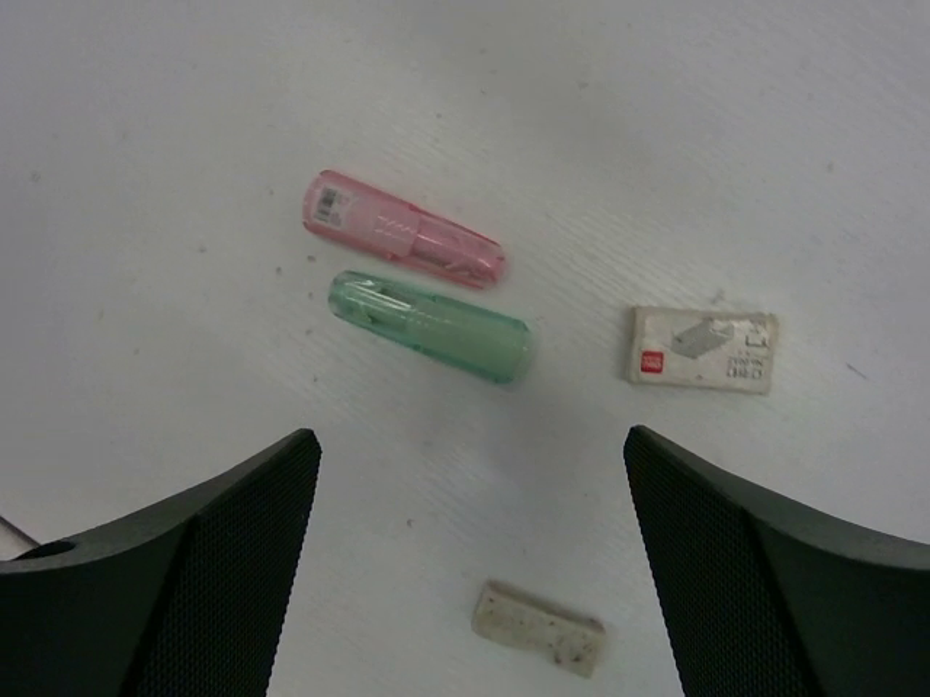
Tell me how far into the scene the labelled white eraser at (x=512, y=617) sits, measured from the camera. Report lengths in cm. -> Around 24.0 cm.
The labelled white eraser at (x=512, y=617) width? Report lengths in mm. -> About 21 mm, judging by the image.
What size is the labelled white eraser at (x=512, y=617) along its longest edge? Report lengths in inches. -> Probably 2.1 in.
